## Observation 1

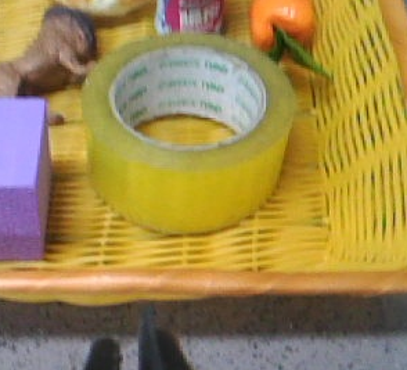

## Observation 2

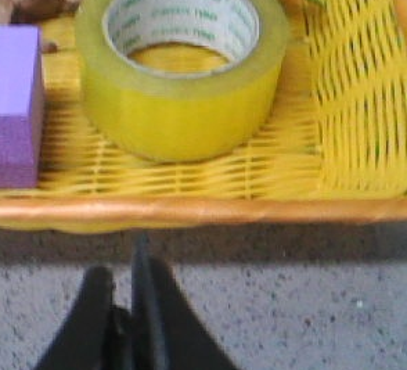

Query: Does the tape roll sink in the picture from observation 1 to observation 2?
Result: no
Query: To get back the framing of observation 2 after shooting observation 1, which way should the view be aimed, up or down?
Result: down
